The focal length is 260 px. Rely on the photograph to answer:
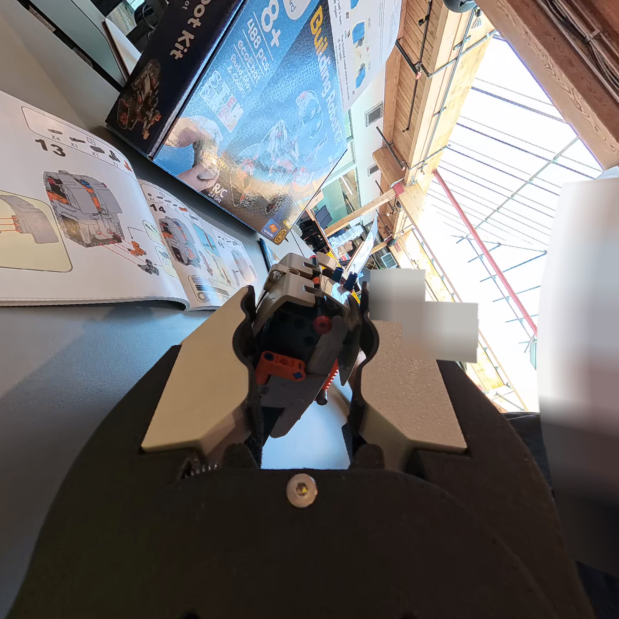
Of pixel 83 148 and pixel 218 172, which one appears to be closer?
pixel 83 148

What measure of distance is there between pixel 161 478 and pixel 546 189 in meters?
6.810

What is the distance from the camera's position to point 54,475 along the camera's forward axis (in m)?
0.090

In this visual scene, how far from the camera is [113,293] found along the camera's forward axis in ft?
0.445

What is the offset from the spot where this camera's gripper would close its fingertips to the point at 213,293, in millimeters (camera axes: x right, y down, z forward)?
(-83, 1, 74)

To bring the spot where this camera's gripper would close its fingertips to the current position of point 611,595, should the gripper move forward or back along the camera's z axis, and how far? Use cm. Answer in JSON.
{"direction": "forward", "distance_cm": 4.1}

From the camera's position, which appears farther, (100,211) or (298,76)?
(298,76)

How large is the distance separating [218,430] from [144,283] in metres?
0.123

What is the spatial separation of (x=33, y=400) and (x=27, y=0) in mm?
334

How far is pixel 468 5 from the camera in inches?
98.13

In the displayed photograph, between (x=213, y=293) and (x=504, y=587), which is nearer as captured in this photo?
(x=504, y=587)

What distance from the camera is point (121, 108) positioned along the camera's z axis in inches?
8.43

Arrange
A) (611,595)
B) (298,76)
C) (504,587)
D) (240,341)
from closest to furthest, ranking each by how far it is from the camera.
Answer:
(504,587) < (240,341) < (611,595) < (298,76)

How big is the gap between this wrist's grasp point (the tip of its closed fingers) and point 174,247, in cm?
13.1

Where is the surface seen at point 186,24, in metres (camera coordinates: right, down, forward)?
(-0.094, -0.217, 0.198)

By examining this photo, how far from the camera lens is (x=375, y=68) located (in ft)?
1.610

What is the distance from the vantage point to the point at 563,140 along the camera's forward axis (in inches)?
159.06

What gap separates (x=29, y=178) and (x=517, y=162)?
6.848m

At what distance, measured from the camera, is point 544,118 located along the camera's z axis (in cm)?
400.7

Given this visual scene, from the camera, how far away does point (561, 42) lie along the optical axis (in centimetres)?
194.8

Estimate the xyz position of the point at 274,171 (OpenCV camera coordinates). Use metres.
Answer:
(-0.048, -0.187, 0.351)

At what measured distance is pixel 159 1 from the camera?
111.6cm

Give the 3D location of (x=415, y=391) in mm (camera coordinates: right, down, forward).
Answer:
(30, 23, 74)

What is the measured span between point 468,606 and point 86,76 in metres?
0.389

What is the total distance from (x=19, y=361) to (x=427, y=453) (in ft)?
0.459

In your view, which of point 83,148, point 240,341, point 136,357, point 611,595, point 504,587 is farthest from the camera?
point 611,595

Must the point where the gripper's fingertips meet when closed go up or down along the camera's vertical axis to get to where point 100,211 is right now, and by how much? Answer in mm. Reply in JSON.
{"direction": "up", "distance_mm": 43}
